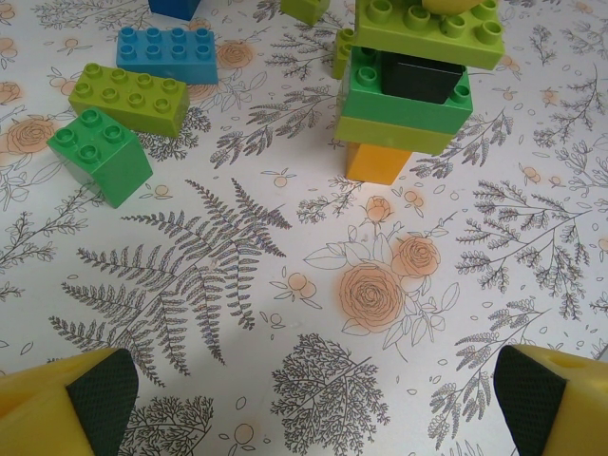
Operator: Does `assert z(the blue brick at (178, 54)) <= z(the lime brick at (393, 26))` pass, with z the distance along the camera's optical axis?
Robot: No
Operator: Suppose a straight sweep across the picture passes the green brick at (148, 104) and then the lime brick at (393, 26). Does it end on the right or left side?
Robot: Right
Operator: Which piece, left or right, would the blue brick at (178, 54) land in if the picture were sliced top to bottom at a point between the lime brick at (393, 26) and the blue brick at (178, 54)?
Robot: Left
